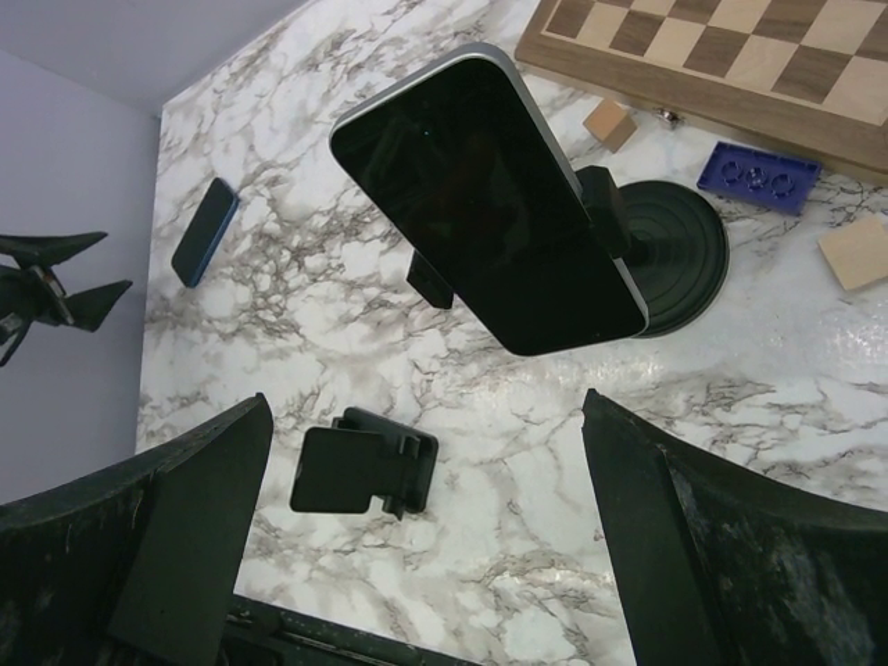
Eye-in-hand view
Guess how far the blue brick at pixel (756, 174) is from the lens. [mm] 347 mm
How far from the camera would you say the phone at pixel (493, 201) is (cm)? 19.4 cm
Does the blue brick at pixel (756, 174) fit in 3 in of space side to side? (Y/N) Y
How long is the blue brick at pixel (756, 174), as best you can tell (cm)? 6.5 cm
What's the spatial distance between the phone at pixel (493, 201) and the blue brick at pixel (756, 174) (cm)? 24.5 cm
